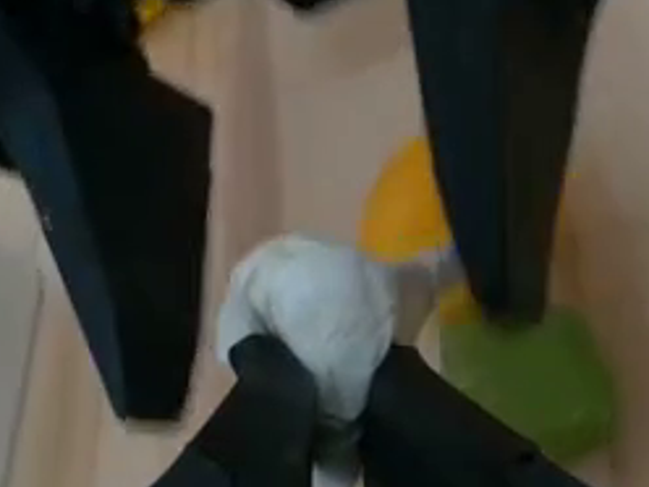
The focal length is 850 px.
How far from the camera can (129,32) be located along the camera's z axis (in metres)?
0.16

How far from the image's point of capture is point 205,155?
0.17 metres

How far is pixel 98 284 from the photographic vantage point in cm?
12.7

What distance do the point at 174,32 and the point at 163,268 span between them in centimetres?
33.3

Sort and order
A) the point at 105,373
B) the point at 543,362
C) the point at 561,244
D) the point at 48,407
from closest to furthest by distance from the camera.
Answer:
the point at 105,373
the point at 543,362
the point at 561,244
the point at 48,407

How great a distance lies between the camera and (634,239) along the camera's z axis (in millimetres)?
277

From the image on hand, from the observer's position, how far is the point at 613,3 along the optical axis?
1.054 feet

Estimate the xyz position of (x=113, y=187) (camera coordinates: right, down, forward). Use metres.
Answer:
(-0.035, -0.009, 0.138)

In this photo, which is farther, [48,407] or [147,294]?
[48,407]

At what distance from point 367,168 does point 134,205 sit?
209mm

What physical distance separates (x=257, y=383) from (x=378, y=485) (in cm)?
1.9

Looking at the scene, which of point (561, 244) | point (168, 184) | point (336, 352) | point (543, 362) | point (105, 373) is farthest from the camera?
point (561, 244)

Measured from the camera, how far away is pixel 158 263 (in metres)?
0.14

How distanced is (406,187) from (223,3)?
21.6 centimetres

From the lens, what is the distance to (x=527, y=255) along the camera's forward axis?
0.10m

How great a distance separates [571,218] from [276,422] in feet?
0.75

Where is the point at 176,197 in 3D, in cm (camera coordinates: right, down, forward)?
(-2.7, -0.8, 15.1)

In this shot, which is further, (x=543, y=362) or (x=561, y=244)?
(x=561, y=244)

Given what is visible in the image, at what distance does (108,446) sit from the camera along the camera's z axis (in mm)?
343

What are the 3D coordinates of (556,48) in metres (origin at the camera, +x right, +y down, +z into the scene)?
(0.030, -0.025, 0.111)

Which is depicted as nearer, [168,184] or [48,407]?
[168,184]

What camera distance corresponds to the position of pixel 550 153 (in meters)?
0.11
